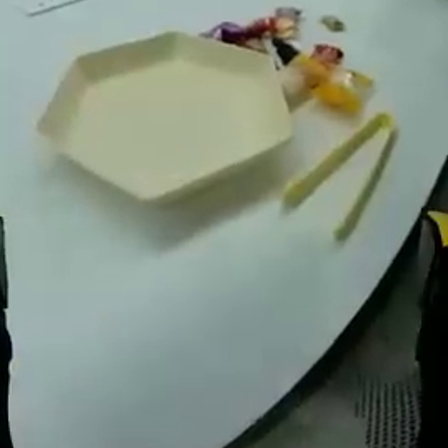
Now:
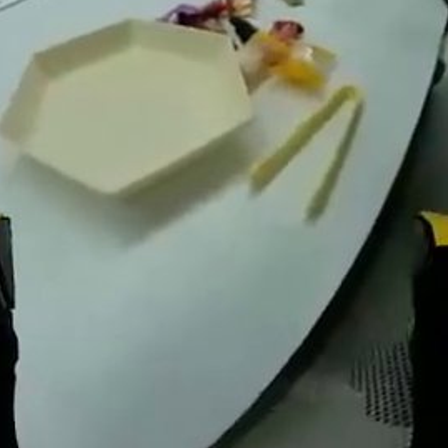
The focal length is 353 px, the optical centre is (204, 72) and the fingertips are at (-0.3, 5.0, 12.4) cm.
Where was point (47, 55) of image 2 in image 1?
[89, 60]
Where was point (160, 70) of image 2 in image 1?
[202, 84]
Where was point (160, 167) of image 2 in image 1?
[198, 178]
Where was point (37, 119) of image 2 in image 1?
[76, 121]
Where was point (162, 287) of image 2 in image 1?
[189, 295]
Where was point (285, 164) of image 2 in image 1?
[318, 185]
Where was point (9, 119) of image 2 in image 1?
[48, 118]
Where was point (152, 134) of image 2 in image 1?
[191, 145]
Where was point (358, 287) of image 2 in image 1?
[375, 315]
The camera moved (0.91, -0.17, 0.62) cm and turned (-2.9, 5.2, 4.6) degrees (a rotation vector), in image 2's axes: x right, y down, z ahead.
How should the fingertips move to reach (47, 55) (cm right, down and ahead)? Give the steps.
Match in image 1: (89, 60)
Lens distortion: too large to triangulate
Depth by eye ≈ 33.1 cm
Right of the camera ≈ -15.9 cm
Down from the camera ≈ -1.6 cm
From the fingertips = (right, down, depth) - fingertips = (-15.9, -1.6, 33.1) - (-0.3, 5.0, 12.4) = (-15.6, -6.6, 20.7) cm
Between the fingers? no
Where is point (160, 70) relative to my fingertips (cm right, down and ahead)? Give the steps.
Match in image 1: (202, 84)
Lens distortion: small
Corrected for the turn = (202, 84) rotated by (2.9, -5.2, -4.6) degrees = (170, 68)
Parallax in x = 170 - 160 = 10 px
Pixels from centre = 170 - 204 = -34 px
Depth = (focal length · move right - pixels from centre · move ahead) / parallax = (353 · 0.91 - (-34) · 0.62) / 10 = (321.23 - (-21.08)) / 10 = 342.31 / 10 = 34.2 cm
Right of the camera = (x - centre x) · depth / focal length = (160 - 204) · 34.2 / 353 = -4.3 cm
Down from the camera = (y - centre y) · depth / focal length = (70 - 72) · 34.2 / 353 = -0.2 cm
From the fingertips = (right, down, depth) - fingertips = (-4.3, -0.2, 34.2) - (-0.3, 5.0, 12.4) = (-4.0, -5.2, 21.8) cm
Between the fingers? no
